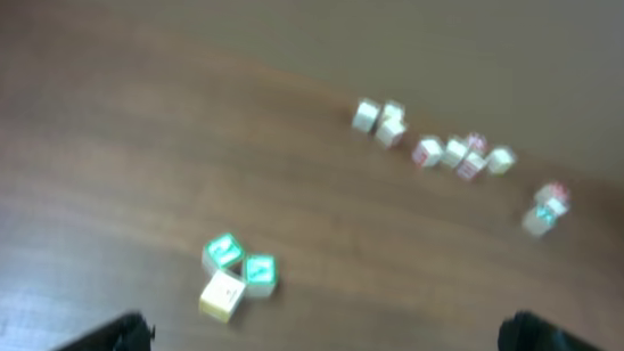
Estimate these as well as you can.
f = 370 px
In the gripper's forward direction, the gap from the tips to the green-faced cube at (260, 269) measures 220 mm.
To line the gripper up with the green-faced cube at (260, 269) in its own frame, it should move 68 mm to the left and 143 mm down.
